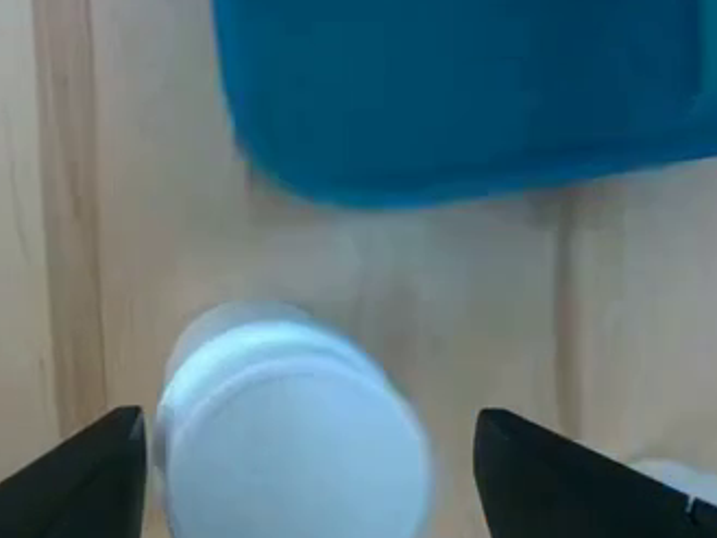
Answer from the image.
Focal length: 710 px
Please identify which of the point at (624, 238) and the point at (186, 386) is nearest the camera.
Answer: The point at (186, 386).
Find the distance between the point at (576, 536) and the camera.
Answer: Approximately 0.082 meters.
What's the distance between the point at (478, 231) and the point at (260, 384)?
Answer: Approximately 0.093 meters.
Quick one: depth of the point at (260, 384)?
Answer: Approximately 0.087 meters.
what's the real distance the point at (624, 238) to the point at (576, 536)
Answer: Approximately 0.108 meters.
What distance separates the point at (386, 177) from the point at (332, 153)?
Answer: Approximately 0.013 meters.
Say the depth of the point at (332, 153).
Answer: Approximately 0.160 meters.
